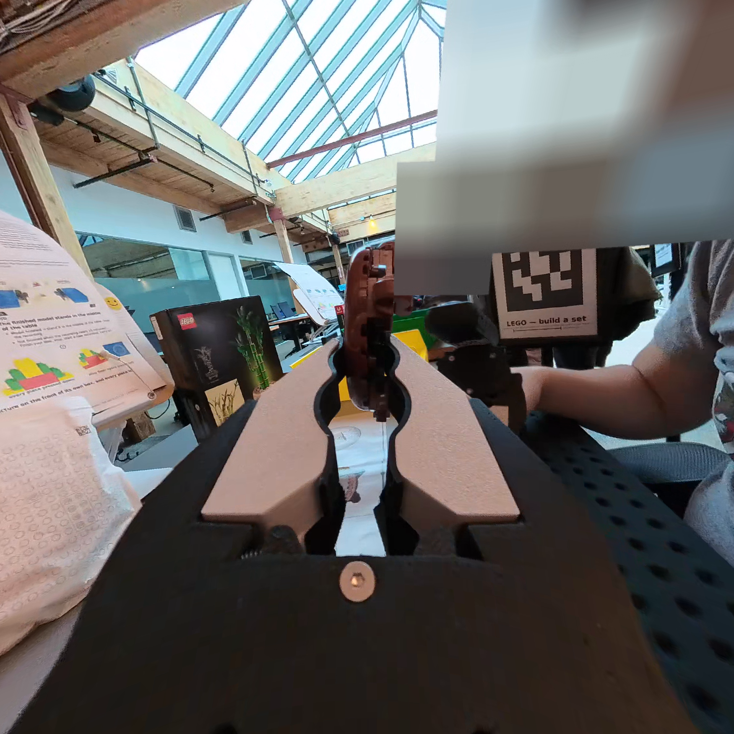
[request] From point (558, 298), how far is the black Lego box seen at (214, 357), in centimeters? Answer in a sentence.
[reply] distance from point (558, 298) to the black Lego box seen at (214, 357) is roughly 70.8 cm
[request] In the actual world, the dark brown round Lego assembly seen at (363, 302) is how far from point (120, 228), in centimeters? Answer in a sentence.
[reply] The actual distance between the dark brown round Lego assembly seen at (363, 302) and point (120, 228) is close to 600.6 cm.
[request] I want the one farther from the camera, the dark brown round Lego assembly seen at (363, 302) or the black Lego box seen at (214, 357). Answer in a sentence.
[reply] Depth comparison of the dark brown round Lego assembly seen at (363, 302) and the black Lego box seen at (214, 357): the farther is the black Lego box.
[request] Length of the straight line joining point (111, 397) and the printed sheet seen at (51, 317), in centimeters? Answer in a sentence.
[reply] The distance separating point (111, 397) and the printed sheet seen at (51, 317) is roughly 13.2 cm.
